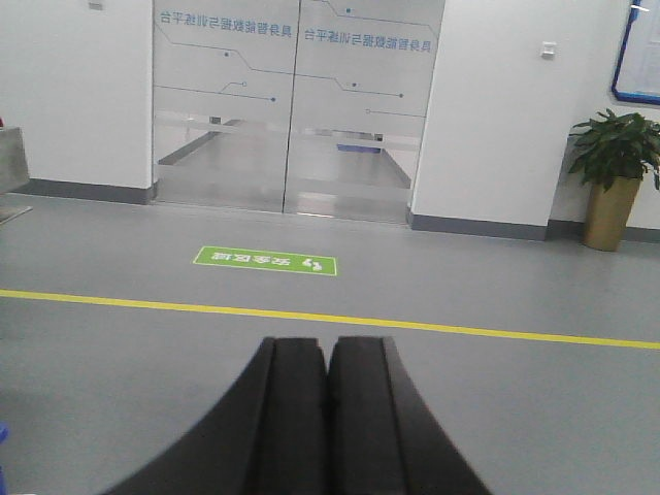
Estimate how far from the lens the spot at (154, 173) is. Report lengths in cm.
~355.2 centimetres
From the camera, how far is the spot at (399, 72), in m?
~3.375 metres
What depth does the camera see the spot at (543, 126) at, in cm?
~342.5 centimetres
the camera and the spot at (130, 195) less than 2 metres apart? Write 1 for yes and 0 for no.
0
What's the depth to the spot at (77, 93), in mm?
~3327 millimetres
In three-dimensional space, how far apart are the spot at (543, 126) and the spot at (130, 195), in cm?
~284.4 centimetres
